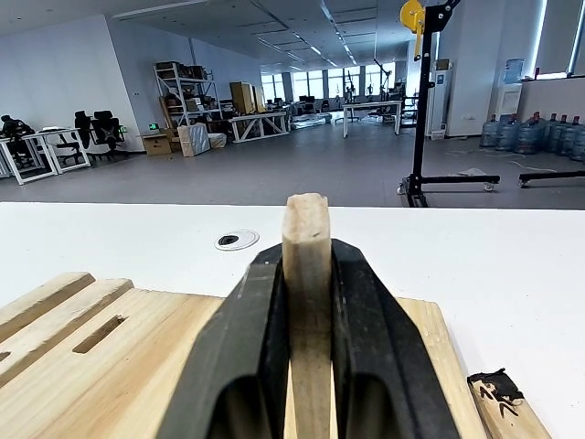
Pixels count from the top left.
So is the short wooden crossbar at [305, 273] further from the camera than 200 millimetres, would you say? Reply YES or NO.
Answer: NO
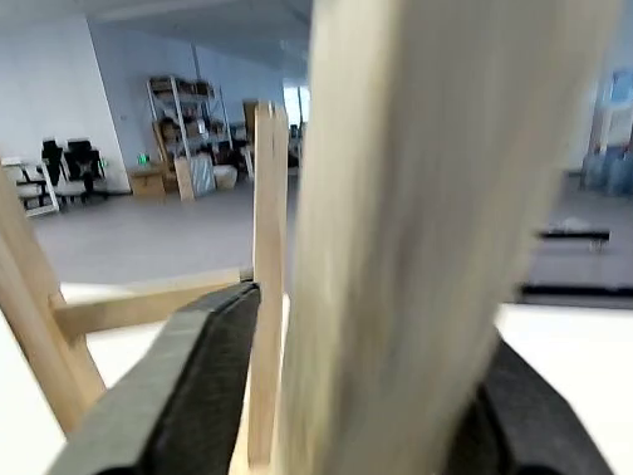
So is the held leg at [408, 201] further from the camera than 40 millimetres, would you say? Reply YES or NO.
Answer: YES
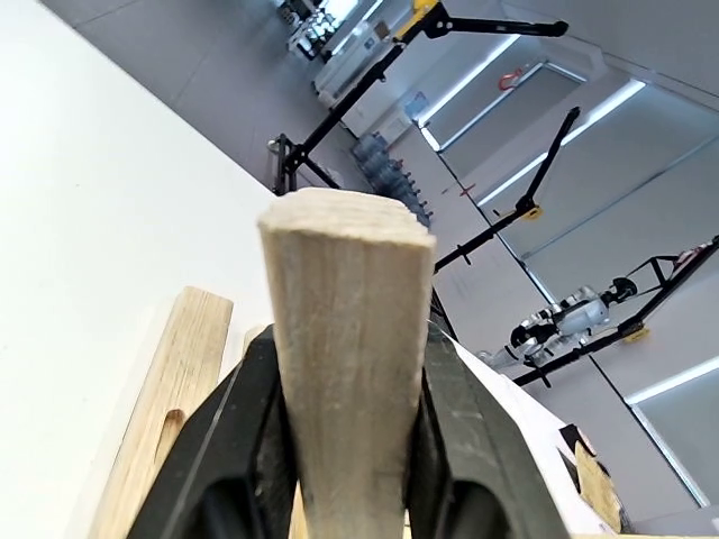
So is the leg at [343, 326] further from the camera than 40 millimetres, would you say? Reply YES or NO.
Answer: YES
